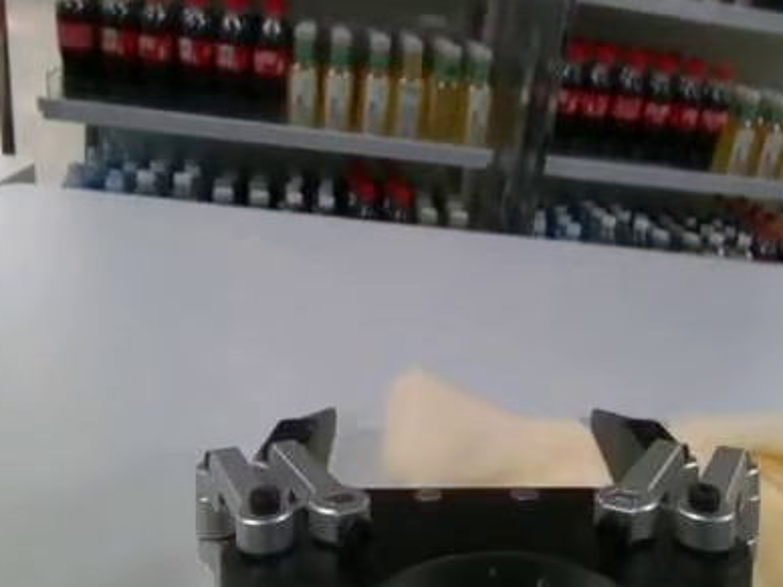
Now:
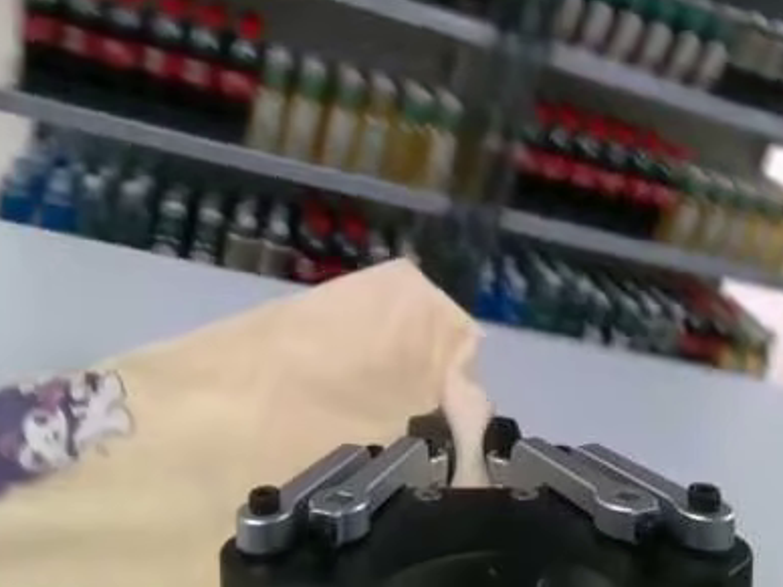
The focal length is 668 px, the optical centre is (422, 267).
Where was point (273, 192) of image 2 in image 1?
[317, 168]
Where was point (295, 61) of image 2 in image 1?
[323, 33]
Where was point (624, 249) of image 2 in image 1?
[679, 182]
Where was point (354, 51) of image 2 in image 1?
[380, 14]
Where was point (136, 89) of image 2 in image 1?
[174, 82]
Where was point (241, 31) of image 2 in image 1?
[267, 10]
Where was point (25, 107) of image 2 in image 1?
[74, 113]
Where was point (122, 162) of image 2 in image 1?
[171, 156]
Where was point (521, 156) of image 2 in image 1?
[560, 99]
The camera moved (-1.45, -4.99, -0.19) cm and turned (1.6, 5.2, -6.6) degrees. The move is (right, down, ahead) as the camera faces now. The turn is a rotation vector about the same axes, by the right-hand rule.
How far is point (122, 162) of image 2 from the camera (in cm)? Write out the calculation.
In image 1: (171, 156)
Lens distortion: small
Without the rotation = (171, 156) rotated by (-1.6, -5.2, 6.6) degrees = (115, 139)
Disparity in y = 139 - 162 = -23 px
Pixels from centre = 139 - 267 = -128 px
Depth = (focal length * move down - pixels from centre * move ahead) / disparity = (668 * (-4.99) - (-128) * (-0.19)) / (-23) = (-3333.32 - 24.32) / (-23) = -3357.64 / (-23) = 146.0 cm
